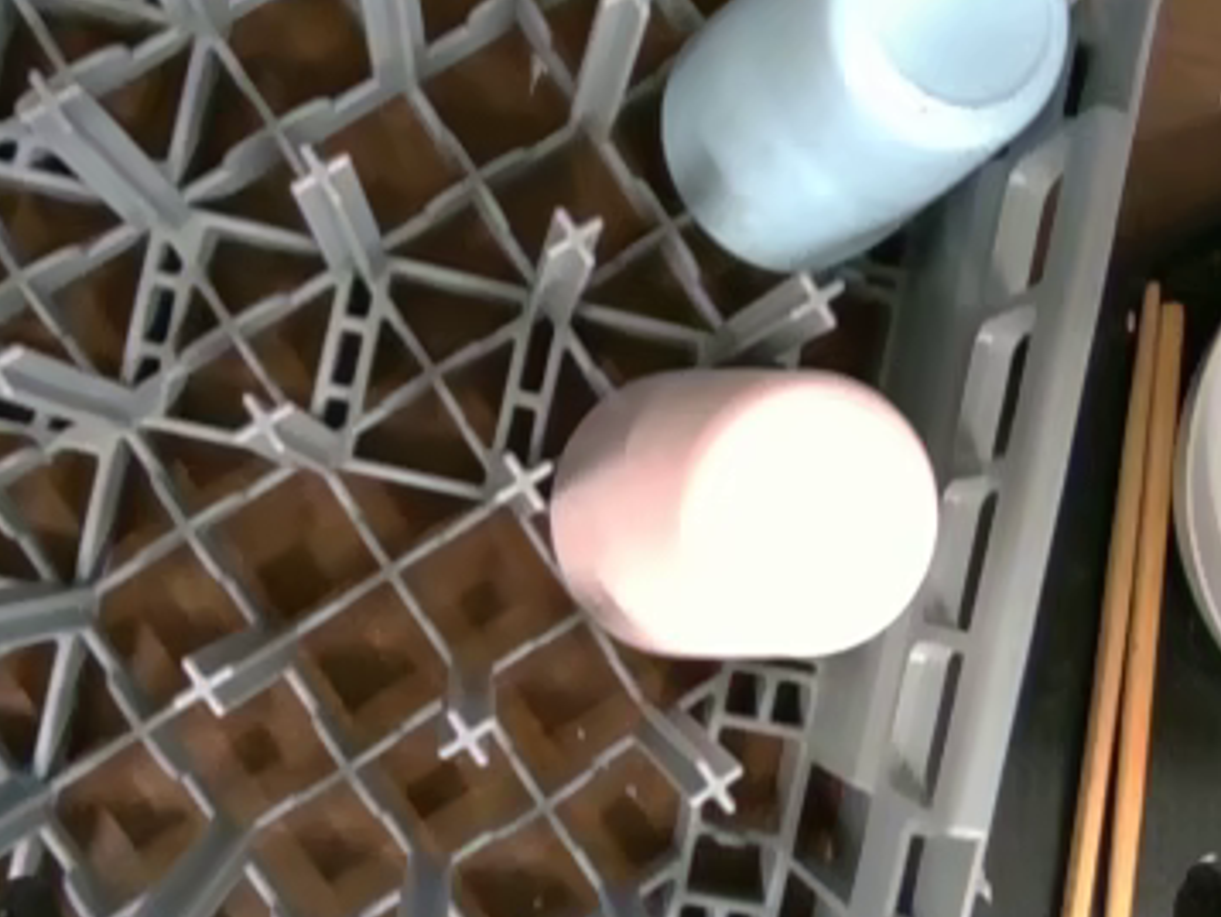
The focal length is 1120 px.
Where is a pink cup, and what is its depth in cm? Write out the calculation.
Pixel: (743, 504)
Endpoints: (743, 371), (743, 655)
Size in pixels = 655 - 371 = 284 px
Physical size ≈ 6.0 cm
Depth = focal length · physical size / size in pixels = 1120 · 6.0 / 284 = 23.7 cm
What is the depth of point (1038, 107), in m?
0.24
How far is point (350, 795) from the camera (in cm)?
31.4
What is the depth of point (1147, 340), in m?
0.34
